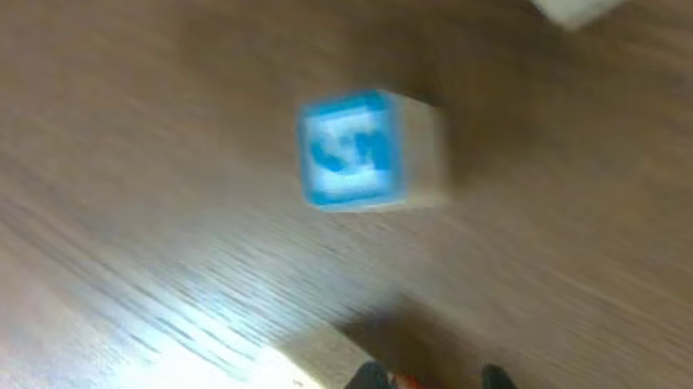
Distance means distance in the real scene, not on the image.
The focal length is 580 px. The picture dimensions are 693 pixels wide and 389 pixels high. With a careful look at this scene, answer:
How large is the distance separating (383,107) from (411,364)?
8.4 cm

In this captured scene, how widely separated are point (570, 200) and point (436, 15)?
0.073 meters

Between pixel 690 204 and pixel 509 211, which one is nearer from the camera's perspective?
pixel 690 204

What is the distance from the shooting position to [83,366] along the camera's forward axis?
283 mm

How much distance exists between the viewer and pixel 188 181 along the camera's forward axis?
24.6 centimetres

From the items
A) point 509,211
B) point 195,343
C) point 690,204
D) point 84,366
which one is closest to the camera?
point 690,204

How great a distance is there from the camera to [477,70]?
0.174 metres

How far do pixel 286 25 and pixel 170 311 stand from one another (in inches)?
4.93

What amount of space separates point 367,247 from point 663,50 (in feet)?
0.357

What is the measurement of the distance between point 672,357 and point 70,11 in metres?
0.293

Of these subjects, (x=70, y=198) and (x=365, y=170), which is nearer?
(x=365, y=170)

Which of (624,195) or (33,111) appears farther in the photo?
(33,111)

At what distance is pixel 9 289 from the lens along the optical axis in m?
0.318

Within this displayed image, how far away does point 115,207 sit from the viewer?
0.891ft

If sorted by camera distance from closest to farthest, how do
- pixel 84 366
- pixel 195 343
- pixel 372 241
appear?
pixel 372 241
pixel 195 343
pixel 84 366

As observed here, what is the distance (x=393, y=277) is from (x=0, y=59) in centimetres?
25.6

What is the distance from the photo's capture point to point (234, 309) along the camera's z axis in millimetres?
230

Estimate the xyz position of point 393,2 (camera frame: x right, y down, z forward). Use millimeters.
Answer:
(16, -64, 191)

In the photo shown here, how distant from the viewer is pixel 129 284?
0.266 metres

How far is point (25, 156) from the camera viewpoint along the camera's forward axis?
0.312m

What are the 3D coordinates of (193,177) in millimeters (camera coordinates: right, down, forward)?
(-60, -7, 244)

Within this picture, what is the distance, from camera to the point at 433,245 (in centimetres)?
18.2

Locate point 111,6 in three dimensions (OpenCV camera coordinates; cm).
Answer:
(-10.4, -8.5, 27.6)
